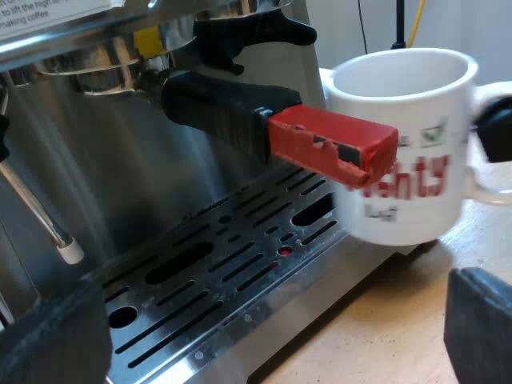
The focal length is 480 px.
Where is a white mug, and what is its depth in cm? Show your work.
Position in the image: (436, 212)
Endpoints: (414, 49), (434, 238)
Span in pixels = sqrt((434 - 414)^2 + (238 - 49)^2) = 190 px
True span ≈ 12.7 cm
Distance = focal length * true span / span in pixels = 480 * 12.7 / 190 = 32.1 cm
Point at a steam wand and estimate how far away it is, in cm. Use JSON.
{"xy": [39, 216], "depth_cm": 30.5}
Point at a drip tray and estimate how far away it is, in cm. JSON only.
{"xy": [217, 279], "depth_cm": 32.4}
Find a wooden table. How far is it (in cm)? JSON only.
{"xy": [385, 327], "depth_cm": 33.9}
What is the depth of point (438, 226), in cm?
31.5
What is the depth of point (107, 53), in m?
0.211
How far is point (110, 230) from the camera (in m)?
0.349
